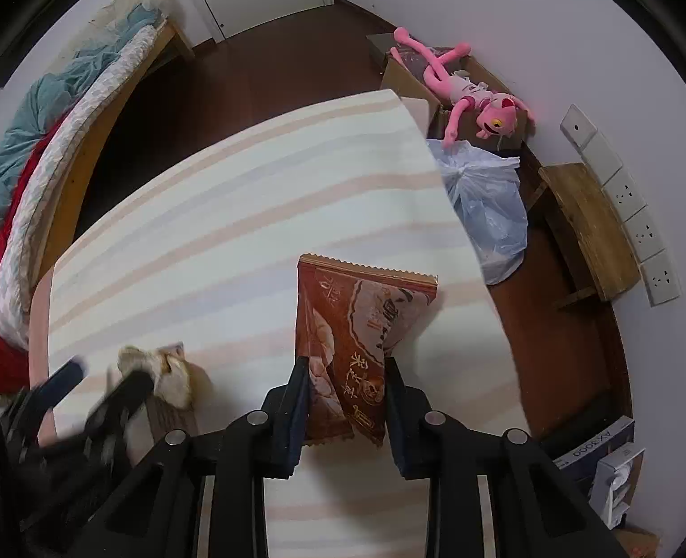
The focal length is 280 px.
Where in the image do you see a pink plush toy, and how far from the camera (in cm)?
(473,98), 45.3 cm

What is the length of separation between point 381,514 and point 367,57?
1.366 m

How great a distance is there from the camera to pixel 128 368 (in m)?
0.138

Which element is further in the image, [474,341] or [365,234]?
[365,234]

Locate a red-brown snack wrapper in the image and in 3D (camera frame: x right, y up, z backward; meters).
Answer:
[354, 331], at (0.004, -0.020, -0.104)

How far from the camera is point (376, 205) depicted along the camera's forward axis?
0.522 ft

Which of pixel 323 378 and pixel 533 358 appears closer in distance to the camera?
pixel 323 378

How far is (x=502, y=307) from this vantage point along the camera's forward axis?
1.748 feet

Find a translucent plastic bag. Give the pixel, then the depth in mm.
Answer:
(486, 205), 496 mm

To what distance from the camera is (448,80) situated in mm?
532

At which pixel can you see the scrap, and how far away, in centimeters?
[168, 376], 13.9 centimeters

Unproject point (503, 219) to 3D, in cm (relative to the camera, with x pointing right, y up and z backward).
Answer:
(33.0, 12.6, -49.4)

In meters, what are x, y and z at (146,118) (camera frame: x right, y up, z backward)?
(-1.123, 0.941, -1.085)

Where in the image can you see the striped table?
[212,223]

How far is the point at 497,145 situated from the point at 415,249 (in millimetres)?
549

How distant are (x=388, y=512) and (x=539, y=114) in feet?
2.525

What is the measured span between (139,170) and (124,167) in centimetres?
18.8

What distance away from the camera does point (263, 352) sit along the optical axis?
143 millimetres

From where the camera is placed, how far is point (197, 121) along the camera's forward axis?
36.95 inches

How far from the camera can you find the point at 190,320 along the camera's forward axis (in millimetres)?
155

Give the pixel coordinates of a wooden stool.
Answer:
(585,232)

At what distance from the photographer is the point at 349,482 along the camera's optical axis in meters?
0.115

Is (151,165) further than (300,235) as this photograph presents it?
Yes
